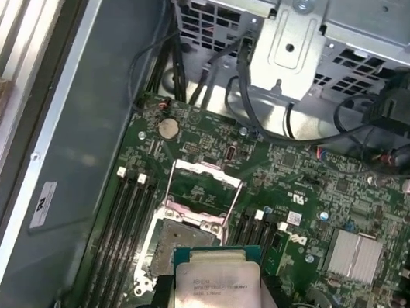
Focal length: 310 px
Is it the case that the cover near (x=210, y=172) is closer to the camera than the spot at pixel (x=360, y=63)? nope
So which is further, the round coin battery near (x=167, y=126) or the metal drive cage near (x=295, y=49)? the round coin battery
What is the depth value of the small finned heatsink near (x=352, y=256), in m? 0.287 m
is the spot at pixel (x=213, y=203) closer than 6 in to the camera nope
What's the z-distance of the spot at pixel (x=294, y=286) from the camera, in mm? 294 mm
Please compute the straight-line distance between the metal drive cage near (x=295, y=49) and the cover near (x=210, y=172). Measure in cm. 13.5 cm
